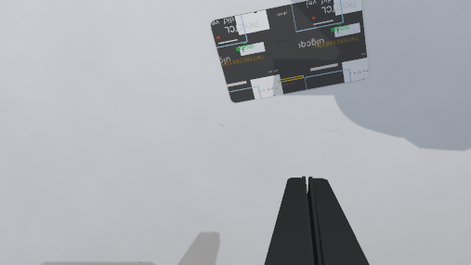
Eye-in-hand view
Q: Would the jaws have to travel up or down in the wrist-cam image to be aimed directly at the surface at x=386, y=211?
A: Go down.
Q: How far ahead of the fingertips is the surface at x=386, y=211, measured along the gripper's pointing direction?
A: Around 12.0 cm to go.
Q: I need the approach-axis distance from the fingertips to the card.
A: 11.9 cm forward.
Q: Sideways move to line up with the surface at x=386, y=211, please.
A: It comes to 7.2 cm to the right.
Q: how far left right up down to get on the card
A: Jog 0.0 cm to the left and 0.5 cm up.
